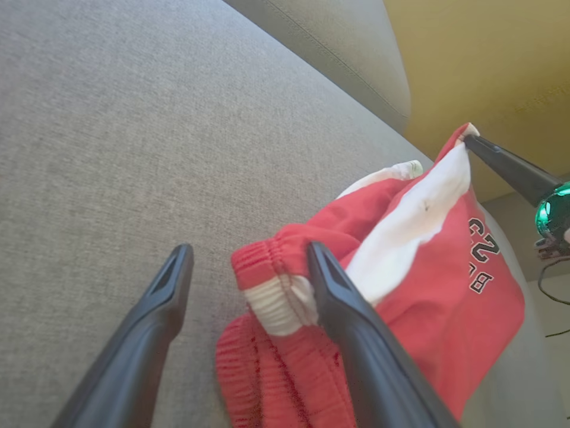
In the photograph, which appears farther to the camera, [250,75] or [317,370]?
[250,75]

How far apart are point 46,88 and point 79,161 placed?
3.7cm

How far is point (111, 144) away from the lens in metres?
0.121

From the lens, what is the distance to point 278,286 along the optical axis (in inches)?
3.83

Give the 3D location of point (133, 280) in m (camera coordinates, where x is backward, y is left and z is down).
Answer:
(-0.108, 0.059, 0.026)

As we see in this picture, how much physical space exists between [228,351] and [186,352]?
0.017 metres

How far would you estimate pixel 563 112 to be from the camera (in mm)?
524

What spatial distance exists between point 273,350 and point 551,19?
72.4 cm

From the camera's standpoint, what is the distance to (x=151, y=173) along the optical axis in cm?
12.9

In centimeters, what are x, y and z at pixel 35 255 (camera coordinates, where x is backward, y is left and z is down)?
(-9.0, 8.5, 1.5)

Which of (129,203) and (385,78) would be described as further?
(385,78)

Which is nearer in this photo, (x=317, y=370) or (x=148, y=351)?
(x=148, y=351)

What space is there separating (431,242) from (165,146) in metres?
0.134

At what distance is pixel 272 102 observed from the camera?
0.705ft

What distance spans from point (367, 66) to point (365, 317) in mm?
561

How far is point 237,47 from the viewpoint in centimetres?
21.6

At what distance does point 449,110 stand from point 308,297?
628mm

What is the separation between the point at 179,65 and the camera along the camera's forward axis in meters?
0.167

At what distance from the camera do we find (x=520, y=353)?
0.375 metres

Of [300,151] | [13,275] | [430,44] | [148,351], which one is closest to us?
[148,351]

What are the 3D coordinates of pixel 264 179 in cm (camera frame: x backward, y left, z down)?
(-17.5, 1.3, -2.1)

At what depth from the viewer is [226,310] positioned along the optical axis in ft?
0.427

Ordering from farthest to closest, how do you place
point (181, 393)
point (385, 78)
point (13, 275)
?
point (385, 78) → point (181, 393) → point (13, 275)
